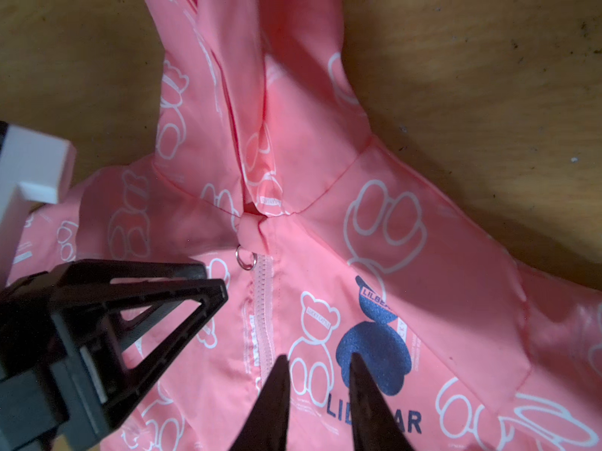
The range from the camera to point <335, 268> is 15.7 cm.
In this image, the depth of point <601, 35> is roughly 12.5 cm.
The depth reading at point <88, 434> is 11.5 cm.
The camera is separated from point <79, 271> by 14.2 cm.
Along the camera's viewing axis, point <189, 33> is 15.5 cm out.
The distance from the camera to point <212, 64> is 14.8 cm.
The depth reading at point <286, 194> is 14.8 cm.
